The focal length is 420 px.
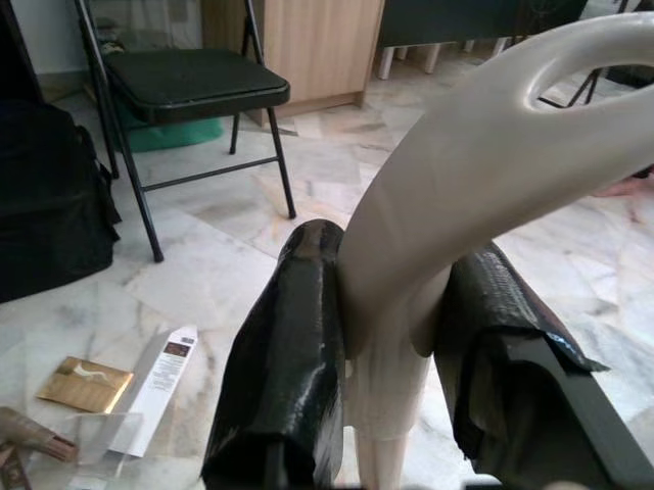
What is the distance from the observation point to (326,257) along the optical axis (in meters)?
0.071

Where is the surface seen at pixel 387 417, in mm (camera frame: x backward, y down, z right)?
(-101, 44, 15)

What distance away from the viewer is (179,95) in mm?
859

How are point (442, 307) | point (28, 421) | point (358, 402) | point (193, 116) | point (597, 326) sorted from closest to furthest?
point (442, 307), point (358, 402), point (28, 421), point (193, 116), point (597, 326)

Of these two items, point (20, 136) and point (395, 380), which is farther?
point (20, 136)

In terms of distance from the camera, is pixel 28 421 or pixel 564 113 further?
pixel 28 421

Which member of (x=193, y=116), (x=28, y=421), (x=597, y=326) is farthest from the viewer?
(x=597, y=326)

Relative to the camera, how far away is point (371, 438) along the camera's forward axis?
0.111 metres

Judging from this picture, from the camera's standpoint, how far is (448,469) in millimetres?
758

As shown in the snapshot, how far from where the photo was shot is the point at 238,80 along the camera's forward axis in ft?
3.145

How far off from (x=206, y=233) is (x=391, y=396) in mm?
1088

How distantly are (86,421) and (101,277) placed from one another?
0.350 meters

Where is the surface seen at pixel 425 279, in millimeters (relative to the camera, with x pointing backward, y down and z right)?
(-63, 6, 15)

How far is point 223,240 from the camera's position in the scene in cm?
111.0

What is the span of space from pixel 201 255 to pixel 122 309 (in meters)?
0.230

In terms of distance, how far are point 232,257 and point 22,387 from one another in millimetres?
500

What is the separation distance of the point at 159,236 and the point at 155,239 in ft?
0.296

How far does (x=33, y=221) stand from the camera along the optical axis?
2.649 feet

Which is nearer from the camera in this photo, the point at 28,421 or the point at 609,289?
the point at 28,421

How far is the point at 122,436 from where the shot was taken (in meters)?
0.692

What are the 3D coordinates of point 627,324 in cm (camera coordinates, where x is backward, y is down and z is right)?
(-111.5, 22.8, 81.5)

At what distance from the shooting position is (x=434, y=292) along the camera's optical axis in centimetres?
6.6

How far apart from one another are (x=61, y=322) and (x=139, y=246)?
255mm
